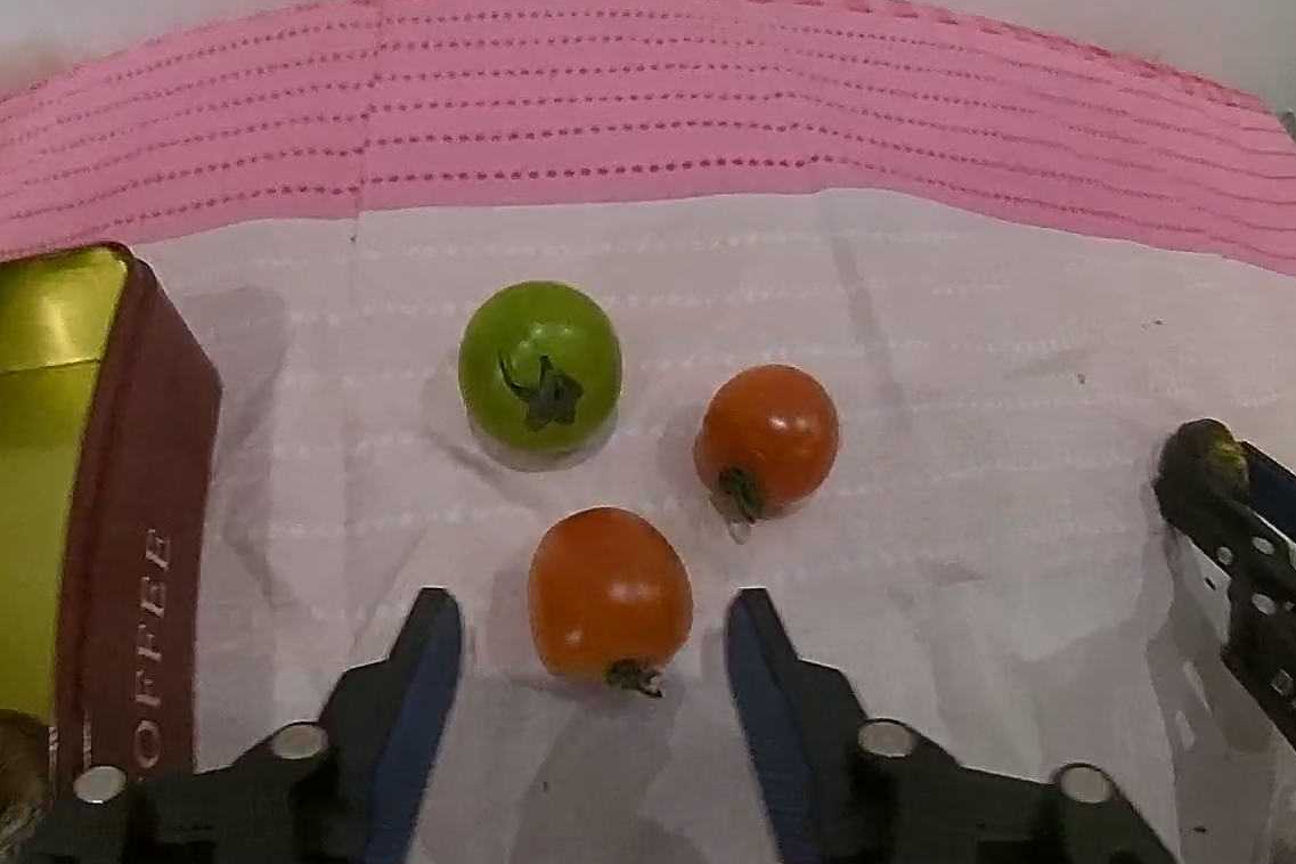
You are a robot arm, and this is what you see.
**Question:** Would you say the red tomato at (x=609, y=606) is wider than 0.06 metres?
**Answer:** no

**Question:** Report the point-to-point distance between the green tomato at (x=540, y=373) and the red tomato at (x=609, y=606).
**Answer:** about 0.049 metres

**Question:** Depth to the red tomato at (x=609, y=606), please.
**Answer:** about 0.124 metres

